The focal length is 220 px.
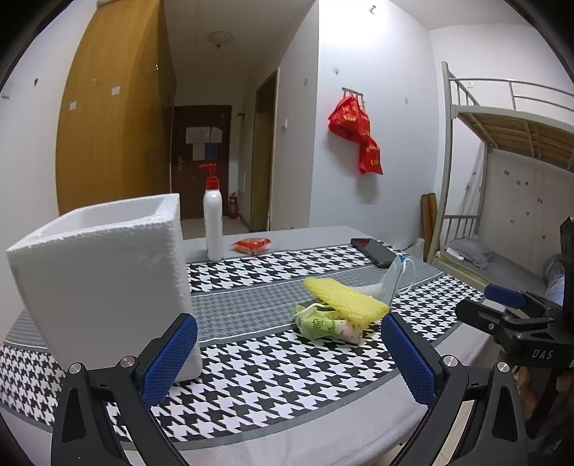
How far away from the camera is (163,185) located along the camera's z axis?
103.32 inches

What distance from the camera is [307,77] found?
4.253 ft

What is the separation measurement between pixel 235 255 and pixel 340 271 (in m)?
0.23

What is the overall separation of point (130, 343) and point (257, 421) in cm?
12.8

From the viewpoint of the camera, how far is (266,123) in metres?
2.54

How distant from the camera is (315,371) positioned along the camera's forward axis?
0.21 m

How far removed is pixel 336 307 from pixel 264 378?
11.9 centimetres

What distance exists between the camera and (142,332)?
141 millimetres

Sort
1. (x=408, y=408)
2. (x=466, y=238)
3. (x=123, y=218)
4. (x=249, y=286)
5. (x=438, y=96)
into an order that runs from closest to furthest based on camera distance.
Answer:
(x=408, y=408)
(x=123, y=218)
(x=249, y=286)
(x=466, y=238)
(x=438, y=96)

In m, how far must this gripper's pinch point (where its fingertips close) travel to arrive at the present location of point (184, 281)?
0.09

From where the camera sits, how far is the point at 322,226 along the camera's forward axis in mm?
1625

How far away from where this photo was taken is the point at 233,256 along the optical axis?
1.570 feet

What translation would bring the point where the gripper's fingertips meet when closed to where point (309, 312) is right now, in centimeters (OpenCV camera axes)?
(2.5, 4.0, 12.3)

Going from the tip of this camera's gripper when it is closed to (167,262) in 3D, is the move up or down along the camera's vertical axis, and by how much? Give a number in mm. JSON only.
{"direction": "up", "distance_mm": 26}

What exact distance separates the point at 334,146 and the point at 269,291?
138.5 centimetres

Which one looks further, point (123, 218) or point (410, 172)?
point (410, 172)

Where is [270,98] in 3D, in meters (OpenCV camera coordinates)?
(-0.227, -1.863, 2.254)

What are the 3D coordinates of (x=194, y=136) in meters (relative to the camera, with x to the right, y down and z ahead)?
(-1.613, -1.955, 3.193)

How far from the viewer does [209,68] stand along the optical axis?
2429 mm

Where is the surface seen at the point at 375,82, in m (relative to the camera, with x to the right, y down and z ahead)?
(0.723, -1.390, 1.341)

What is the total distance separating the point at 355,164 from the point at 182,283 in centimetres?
165.6

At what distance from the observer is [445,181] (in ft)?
3.65

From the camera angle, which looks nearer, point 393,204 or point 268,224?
point 393,204

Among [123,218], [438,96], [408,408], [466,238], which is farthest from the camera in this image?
[438,96]

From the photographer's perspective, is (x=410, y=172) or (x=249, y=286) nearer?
(x=249, y=286)

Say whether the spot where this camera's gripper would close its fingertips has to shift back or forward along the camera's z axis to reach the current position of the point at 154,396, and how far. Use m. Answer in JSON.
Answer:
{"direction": "back", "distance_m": 0.073}

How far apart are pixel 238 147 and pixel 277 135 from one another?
6.369 ft
